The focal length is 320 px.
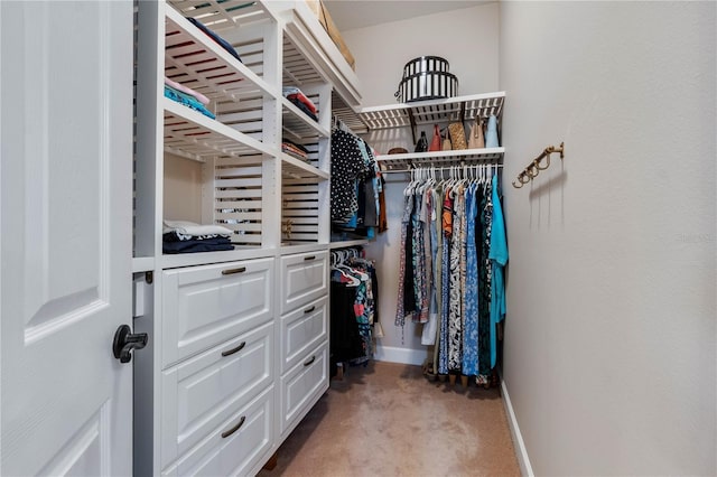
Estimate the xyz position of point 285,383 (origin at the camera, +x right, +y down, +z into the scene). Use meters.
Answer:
(-0.35, 0.69, 1.52)

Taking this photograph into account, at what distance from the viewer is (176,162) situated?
158 cm

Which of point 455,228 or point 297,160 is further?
point 455,228

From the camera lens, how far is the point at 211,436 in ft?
3.56

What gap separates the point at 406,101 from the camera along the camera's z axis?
2307 mm

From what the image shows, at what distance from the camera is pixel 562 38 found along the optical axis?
3.30 feet

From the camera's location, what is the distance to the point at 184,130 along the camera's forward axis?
1.29m

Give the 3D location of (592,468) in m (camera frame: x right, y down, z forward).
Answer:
(0.55, 0.54, 0.75)

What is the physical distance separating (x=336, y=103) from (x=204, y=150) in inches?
43.9

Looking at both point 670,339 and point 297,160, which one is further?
point 297,160

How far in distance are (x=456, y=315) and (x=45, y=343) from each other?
6.86 ft

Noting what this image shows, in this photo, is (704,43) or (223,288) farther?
(223,288)

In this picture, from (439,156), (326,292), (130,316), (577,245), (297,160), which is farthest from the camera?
(439,156)

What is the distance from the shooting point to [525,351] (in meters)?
1.49

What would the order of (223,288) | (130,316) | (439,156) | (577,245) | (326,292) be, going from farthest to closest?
(439,156) > (326,292) > (223,288) > (577,245) > (130,316)

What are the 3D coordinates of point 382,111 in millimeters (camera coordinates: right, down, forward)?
(182, -959, 2432)

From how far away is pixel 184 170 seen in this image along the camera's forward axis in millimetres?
1625

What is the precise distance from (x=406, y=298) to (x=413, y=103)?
1.39 m

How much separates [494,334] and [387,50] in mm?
2442

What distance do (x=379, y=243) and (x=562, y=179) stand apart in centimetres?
190

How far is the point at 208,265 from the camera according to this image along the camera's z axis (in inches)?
42.1

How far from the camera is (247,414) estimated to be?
4.14 ft

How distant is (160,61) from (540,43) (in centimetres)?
136
